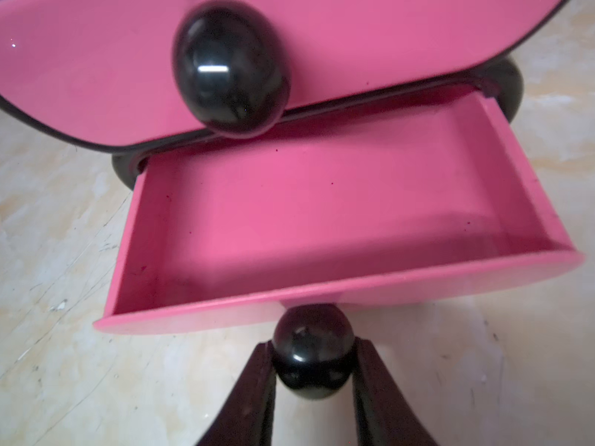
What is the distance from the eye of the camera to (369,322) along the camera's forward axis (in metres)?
0.12

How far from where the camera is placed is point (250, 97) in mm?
69

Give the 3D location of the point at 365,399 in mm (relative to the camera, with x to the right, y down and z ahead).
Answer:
(20, 49, 74)

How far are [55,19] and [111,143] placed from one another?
0.148 feet

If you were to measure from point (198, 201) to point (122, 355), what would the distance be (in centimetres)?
9.8

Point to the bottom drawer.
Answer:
(337, 285)

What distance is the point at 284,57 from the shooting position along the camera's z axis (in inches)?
2.79

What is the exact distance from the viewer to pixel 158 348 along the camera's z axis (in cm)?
15.1

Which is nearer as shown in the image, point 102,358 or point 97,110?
point 97,110

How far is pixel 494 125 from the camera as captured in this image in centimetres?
9.9

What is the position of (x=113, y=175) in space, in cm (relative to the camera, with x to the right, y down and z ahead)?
(-16.1, -3.9, 22.9)

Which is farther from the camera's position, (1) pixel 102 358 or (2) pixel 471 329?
(1) pixel 102 358

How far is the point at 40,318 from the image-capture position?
0.18 metres

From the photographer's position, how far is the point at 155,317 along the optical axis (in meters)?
0.10

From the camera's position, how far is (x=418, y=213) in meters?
0.12

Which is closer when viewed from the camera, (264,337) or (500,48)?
(500,48)

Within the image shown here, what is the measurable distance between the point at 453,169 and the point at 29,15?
0.544 ft

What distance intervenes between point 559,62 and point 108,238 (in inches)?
13.17
